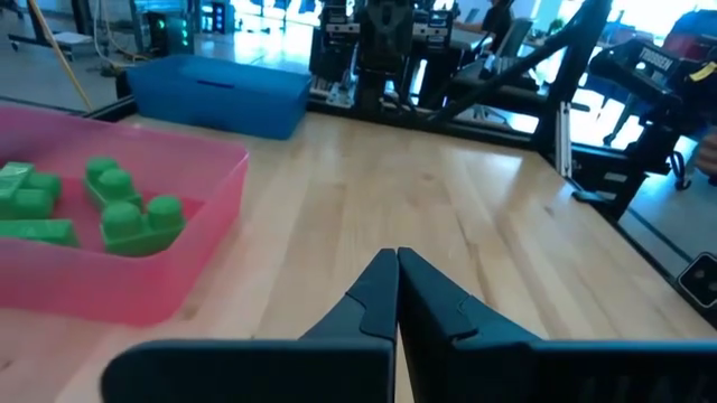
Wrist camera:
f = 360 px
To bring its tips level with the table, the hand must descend 151 millimeters.
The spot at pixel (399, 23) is 193 millimeters above the table.
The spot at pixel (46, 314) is 0 millimeters above the table.
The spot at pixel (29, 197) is 28 millimeters above the table.
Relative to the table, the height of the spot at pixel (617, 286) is 0 millimeters.
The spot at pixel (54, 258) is 53 millimeters above the table.
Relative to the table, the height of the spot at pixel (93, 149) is 38 millimeters.
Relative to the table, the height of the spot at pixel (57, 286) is 28 millimeters.
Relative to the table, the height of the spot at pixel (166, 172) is 26 millimeters.
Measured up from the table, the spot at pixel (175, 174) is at 25 millimeters.
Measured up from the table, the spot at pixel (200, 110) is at 29 millimeters.
